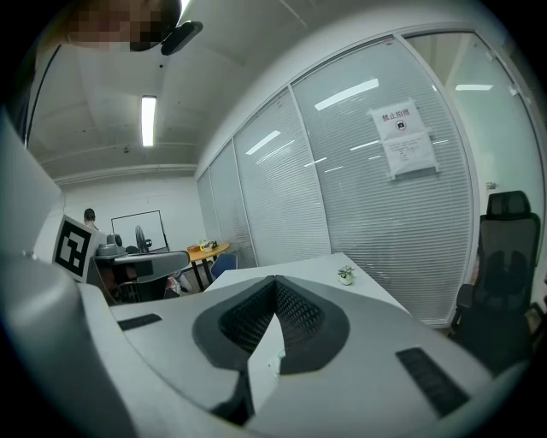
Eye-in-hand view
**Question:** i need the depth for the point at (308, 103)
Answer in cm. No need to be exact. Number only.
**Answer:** 94

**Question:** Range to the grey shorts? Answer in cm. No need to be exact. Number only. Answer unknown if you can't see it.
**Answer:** unknown

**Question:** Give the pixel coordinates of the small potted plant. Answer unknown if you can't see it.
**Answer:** (345, 275)

